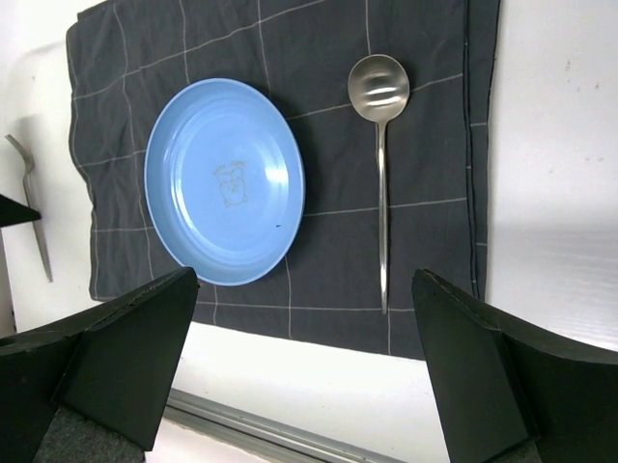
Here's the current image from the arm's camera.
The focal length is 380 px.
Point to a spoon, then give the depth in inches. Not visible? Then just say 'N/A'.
379,145, 12 inches
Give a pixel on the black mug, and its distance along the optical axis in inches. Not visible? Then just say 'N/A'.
N/A
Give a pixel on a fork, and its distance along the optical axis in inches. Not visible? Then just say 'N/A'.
42,248, 23 inches
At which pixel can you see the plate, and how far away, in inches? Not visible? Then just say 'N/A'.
223,181, 15 inches
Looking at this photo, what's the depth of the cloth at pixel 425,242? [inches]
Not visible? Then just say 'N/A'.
Approximately 12 inches
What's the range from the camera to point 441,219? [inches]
Approximately 12 inches
